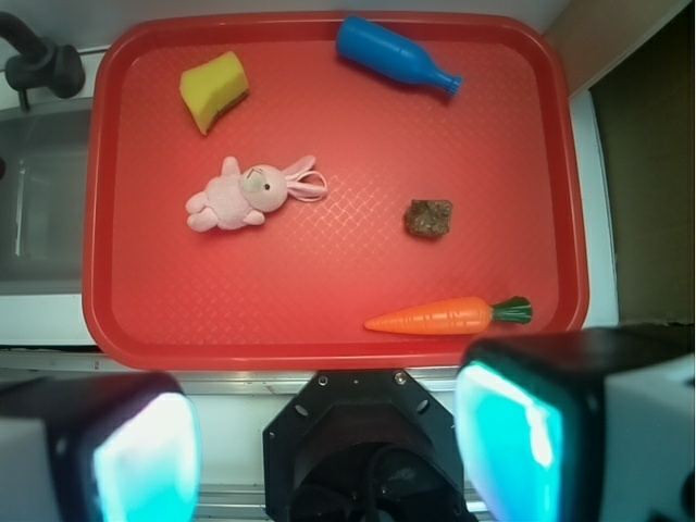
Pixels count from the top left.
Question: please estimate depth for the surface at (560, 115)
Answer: 0.298 meters from the camera.

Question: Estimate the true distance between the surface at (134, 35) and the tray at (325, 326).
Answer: approx 0.298 meters

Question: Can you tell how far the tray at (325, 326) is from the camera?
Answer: Somewhere near 0.286 meters.

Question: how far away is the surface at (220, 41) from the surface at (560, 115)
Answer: Around 0.305 meters, point to point.

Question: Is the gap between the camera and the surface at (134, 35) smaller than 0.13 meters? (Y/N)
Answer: N

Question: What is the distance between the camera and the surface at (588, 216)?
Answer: Maybe 0.306 meters.

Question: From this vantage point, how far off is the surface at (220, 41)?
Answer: It's 0.305 meters away.

